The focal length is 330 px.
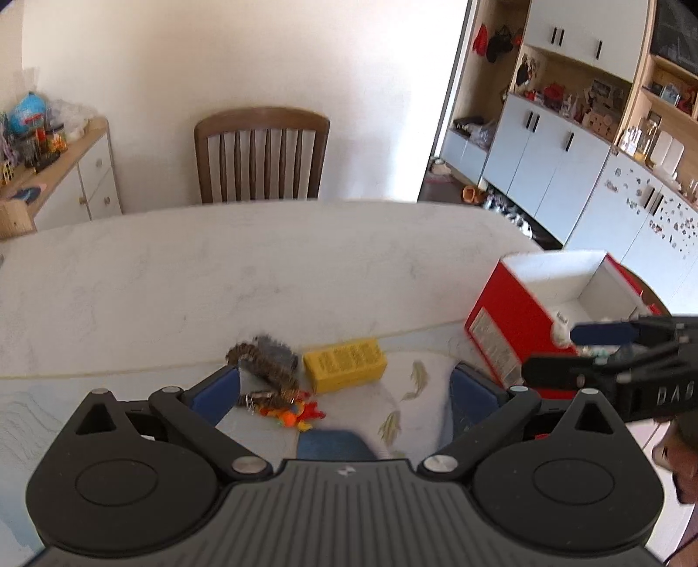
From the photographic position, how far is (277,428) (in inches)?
10.58

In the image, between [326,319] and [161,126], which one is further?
[161,126]

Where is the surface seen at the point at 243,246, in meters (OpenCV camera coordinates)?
(-0.145, -0.063, 0.445)

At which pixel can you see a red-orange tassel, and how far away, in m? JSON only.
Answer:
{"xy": [306, 414], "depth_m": 0.273}

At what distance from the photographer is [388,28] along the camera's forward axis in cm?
89.2

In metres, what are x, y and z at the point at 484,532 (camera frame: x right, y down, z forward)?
(0.021, 0.038, 0.037)

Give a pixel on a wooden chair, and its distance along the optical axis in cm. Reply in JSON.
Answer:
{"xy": [261, 152], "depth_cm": 105.4}

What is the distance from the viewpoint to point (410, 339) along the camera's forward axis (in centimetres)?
37.0

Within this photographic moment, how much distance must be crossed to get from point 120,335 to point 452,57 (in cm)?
142.0

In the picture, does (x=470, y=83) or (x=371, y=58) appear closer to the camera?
(x=371, y=58)

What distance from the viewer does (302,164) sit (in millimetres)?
1122

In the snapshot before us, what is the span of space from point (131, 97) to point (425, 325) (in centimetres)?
112.7

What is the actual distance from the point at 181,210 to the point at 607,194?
2.21m

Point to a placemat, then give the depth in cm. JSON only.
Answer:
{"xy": [405, 392], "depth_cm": 31.7}

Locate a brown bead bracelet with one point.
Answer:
(266, 371)

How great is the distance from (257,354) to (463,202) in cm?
262.7

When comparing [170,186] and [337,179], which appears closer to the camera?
[170,186]

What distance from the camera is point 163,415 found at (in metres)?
0.07

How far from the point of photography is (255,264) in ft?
1.38

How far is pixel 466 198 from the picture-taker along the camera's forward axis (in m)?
2.54

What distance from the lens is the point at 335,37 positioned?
0.88 meters

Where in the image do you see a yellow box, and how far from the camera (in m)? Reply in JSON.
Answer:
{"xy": [344, 364], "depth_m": 0.295}

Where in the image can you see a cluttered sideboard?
[73,174]
